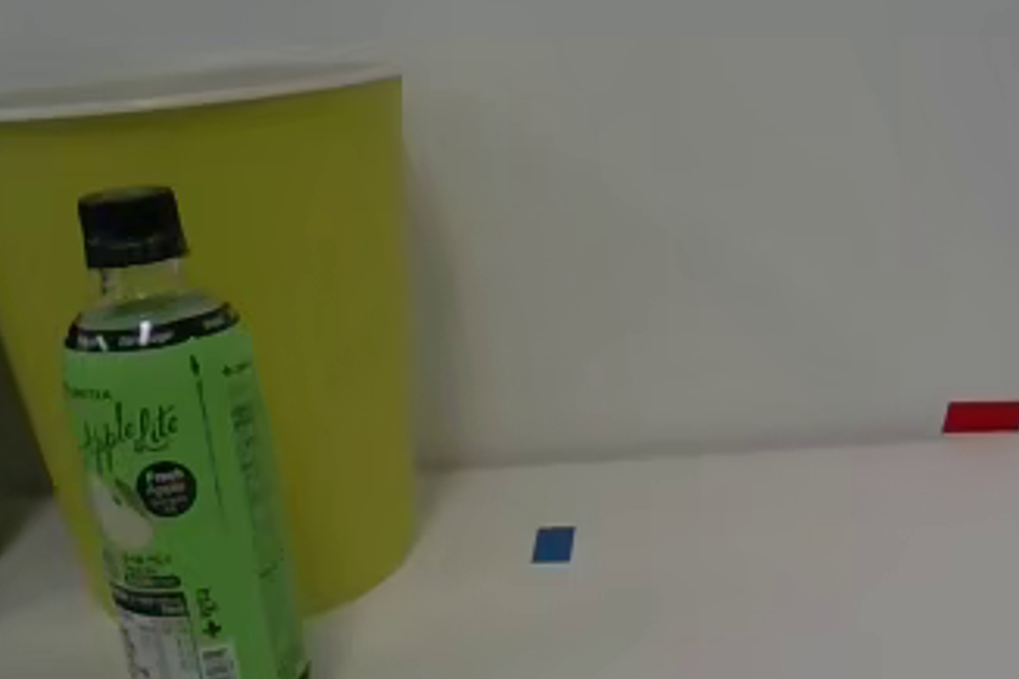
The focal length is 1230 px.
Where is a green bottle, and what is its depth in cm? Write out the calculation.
Pixel: (166, 412)
Edge pixels: (92, 499), (272, 461)
Apparent span = sqrt((272 - 92)**2 + (499 - 461)**2) = 184 px
Real span ~ 5.9 cm
Depth = focal length * real span / apparent span = 1230 * 5.9 / 184 = 39.4 cm
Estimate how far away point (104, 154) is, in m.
0.437
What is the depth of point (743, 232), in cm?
65.1
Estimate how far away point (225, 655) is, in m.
0.421
